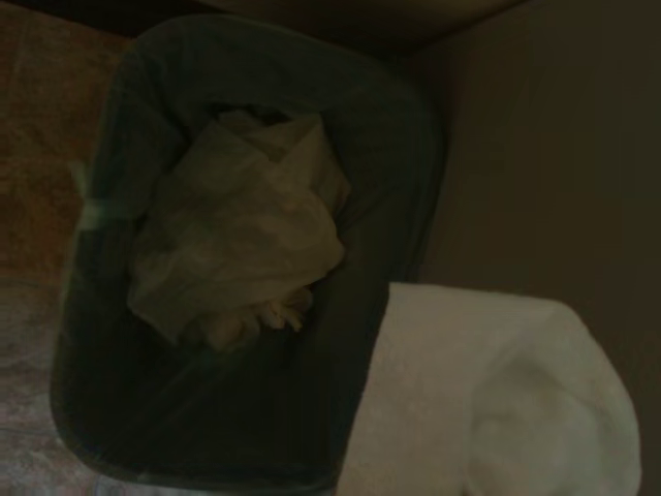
### Which of the spot at pixel (326, 100) and the spot at pixel (562, 177) is at the front, depth-wise?
The spot at pixel (562, 177), it seems.

### Please verify whether the lens is less than 33 centimeters from the spot at pixel (10, 49).
no

### Going by depth from the camera, is the spot at pixel (133, 18) the nearer one relative to the spot at pixel (251, 244)?
no

### Estimate how far the spot at pixel (562, 177) lies from the spot at pixel (250, 188) in the physical scene. (in centimeters)
Straight line: 37.0 centimeters.

### How far does the spot at pixel (298, 297) lie from the point of view of this shot (centimeters)?
I'd estimate 68.2 centimeters.

### Has the spot at pixel (250, 188) got more than 100 centimeters of space between it and the camera?
no

### Can you measure the spot at pixel (251, 244) to the spot at pixel (133, 18) (centimeters)?
Close to 33.6 centimeters.

